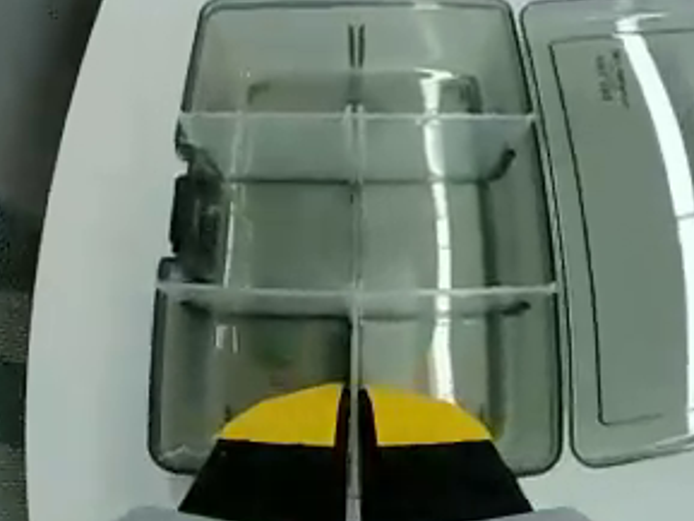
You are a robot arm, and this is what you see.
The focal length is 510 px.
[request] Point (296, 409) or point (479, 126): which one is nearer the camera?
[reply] Point (296, 409)
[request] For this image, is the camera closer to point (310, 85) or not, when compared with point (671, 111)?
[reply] Nope
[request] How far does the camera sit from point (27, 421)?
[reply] Approx. 0.174 m
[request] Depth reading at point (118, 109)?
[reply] Approx. 0.206 m
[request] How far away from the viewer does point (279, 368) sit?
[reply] Approx. 0.180 m
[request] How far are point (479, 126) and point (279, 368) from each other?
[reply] Approx. 0.109 m
